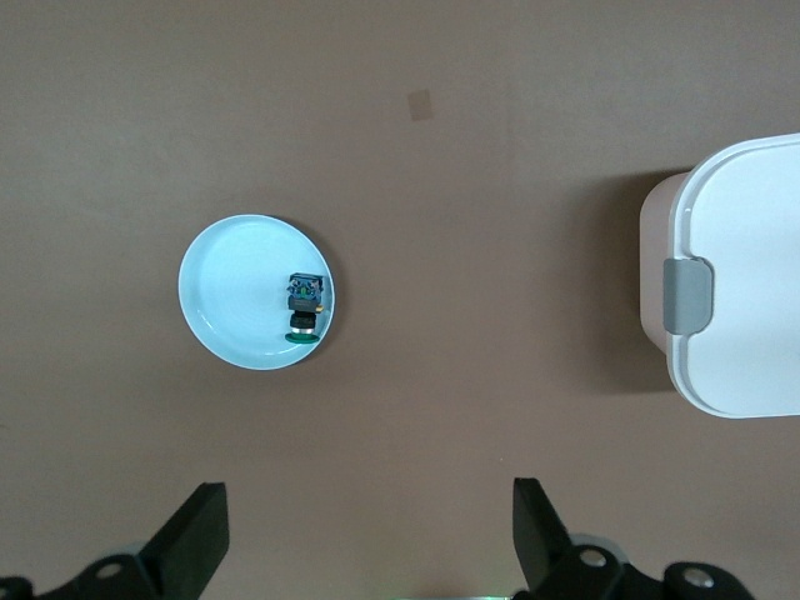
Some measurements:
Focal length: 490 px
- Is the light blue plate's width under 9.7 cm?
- no
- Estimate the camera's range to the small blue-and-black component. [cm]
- Roughly 55.0 cm.
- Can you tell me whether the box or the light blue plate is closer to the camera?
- I'd say the box.
